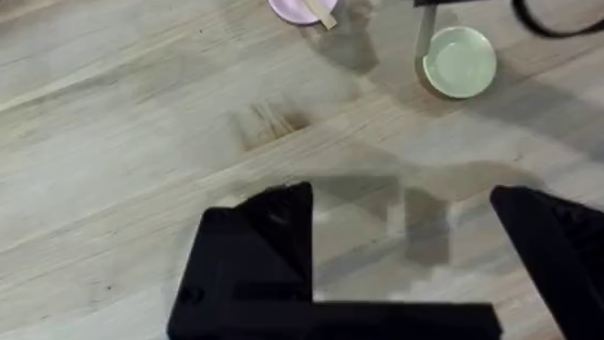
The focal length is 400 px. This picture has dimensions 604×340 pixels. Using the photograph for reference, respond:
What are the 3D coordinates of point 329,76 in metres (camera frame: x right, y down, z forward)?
(0.030, -0.101, 0.427)

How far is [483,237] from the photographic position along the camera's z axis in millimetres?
411

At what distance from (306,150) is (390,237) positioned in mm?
126

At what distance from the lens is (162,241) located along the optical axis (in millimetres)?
410

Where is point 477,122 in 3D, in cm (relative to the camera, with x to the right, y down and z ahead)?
(19.1, -5.2, 42.3)

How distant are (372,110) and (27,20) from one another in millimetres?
381

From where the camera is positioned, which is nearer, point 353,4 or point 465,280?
point 465,280

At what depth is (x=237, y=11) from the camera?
1.424 ft

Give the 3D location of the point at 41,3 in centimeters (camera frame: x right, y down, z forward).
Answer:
(-28.0, -17.9, 43.3)

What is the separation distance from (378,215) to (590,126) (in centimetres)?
25.5

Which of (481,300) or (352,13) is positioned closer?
(481,300)

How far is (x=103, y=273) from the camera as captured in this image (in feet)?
1.336

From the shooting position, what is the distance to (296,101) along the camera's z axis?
0.425 m

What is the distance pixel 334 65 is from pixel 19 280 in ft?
1.280

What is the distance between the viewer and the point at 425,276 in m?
0.407

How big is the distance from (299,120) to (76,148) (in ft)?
0.766

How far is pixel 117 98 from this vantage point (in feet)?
1.391

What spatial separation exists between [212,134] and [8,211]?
0.721 feet

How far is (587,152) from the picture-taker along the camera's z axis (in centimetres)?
42.1

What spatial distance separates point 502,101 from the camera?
0.426m
